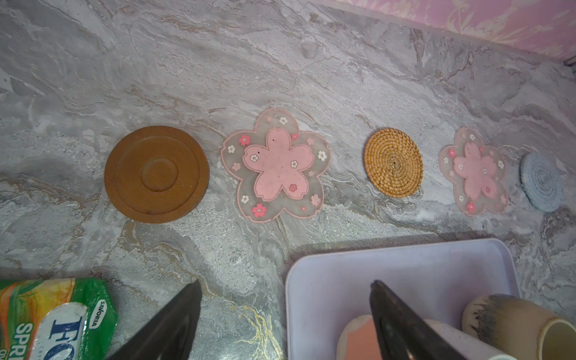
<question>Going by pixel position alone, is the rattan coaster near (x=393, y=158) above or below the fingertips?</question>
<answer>The rattan coaster near (x=393, y=158) appears above the fingertips in the photo.</answer>
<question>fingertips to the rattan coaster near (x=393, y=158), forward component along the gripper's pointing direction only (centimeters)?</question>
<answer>24.0 cm along the approach axis.</answer>
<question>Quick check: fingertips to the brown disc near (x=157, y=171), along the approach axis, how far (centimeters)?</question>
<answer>The brown disc near (x=157, y=171): 15.4 cm.</answer>
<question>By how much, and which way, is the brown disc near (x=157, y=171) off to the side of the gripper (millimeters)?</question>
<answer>152 mm left, more or less.</answer>
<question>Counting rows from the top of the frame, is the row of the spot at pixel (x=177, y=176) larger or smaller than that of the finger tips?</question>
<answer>The row number is smaller for the spot at pixel (x=177, y=176).</answer>
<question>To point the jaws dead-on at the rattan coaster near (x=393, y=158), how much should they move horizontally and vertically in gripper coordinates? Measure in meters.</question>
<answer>It's 0.173 m right and 0.034 m down.</answer>
